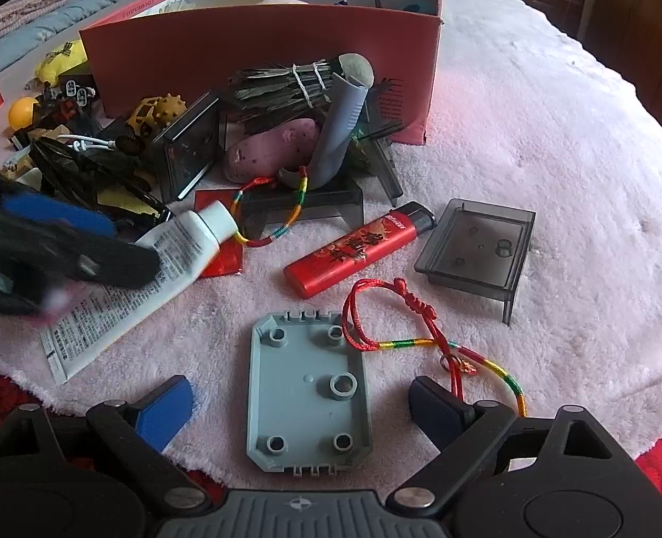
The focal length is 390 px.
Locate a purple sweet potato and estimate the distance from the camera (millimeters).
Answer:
(273, 152), 212 millimeters

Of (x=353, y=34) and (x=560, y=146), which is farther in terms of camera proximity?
(x=560, y=146)

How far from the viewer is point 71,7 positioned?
0.792 metres

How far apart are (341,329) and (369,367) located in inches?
0.76

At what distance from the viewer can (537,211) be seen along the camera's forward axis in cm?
21.8

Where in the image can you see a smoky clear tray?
(478, 244)

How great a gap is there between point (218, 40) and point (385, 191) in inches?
5.96

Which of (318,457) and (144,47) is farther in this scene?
(144,47)

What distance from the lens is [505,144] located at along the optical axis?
0.267 m

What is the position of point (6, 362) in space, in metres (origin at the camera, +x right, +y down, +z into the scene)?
(-0.163, 0.045, 0.144)

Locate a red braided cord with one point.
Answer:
(423,339)

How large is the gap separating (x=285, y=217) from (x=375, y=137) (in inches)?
2.41

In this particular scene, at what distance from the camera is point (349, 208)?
0.654 ft

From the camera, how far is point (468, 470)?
64 millimetres

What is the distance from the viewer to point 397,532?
0.156 ft

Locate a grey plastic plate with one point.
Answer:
(307,392)

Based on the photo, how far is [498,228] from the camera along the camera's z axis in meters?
0.191

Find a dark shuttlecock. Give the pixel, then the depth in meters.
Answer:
(292, 81), 0.203 meters

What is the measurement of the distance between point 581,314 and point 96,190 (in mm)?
288

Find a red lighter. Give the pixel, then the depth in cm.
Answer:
(357,247), 18.4 cm

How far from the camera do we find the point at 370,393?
5.83 inches

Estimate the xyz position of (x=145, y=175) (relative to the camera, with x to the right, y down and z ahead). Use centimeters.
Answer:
(-11.6, -6.1, 22.4)

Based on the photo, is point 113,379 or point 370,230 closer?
point 113,379
